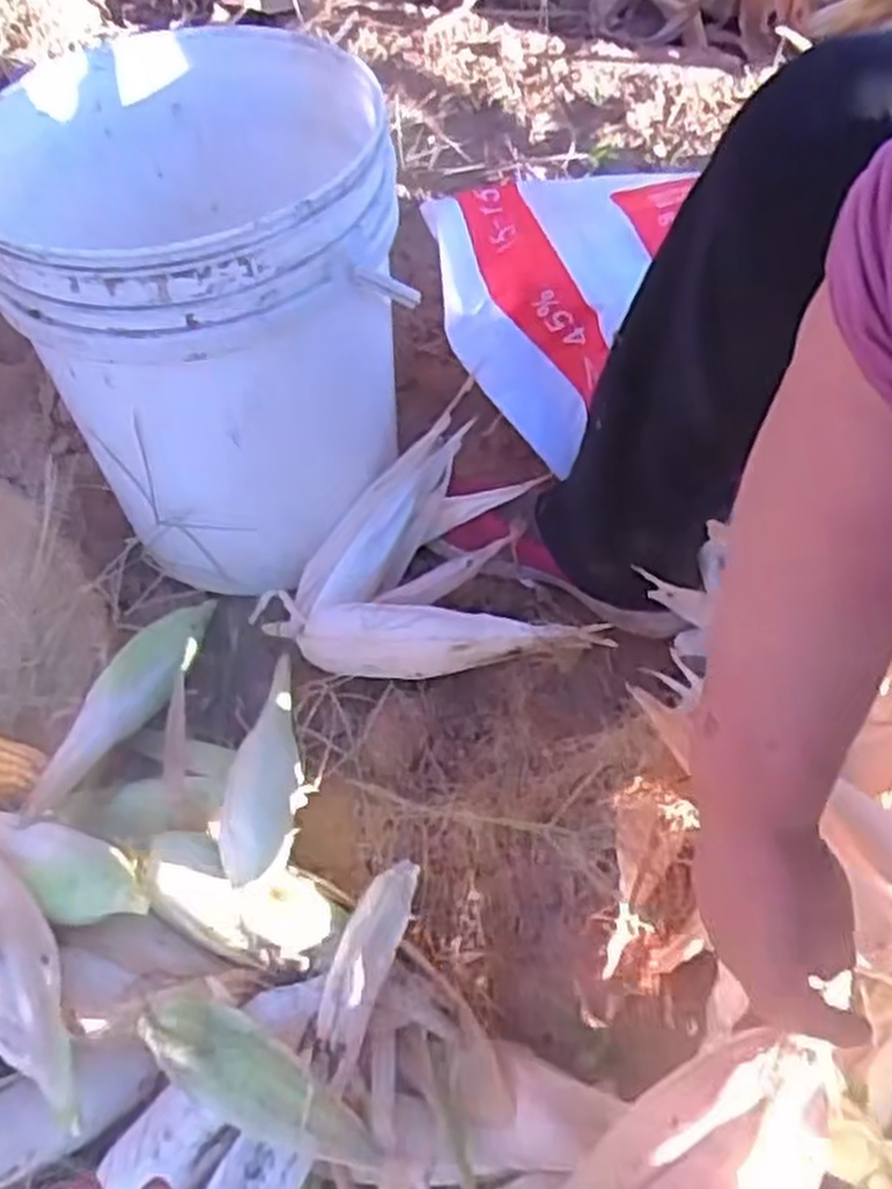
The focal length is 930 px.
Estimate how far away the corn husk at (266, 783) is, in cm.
69.5
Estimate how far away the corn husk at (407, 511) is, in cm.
75.0
